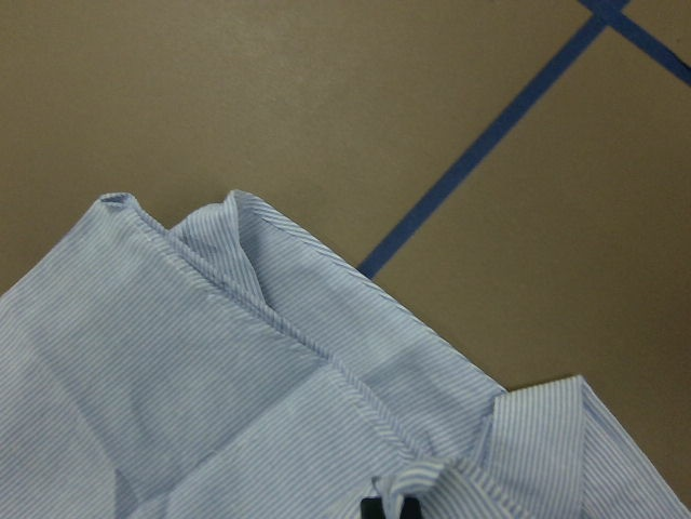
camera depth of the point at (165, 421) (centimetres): 25.7
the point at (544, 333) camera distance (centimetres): 25.1
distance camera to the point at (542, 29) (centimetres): 27.5
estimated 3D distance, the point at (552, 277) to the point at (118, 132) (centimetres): 25.3
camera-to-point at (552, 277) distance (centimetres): 25.5
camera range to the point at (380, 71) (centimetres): 28.0
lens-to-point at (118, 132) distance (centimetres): 28.8
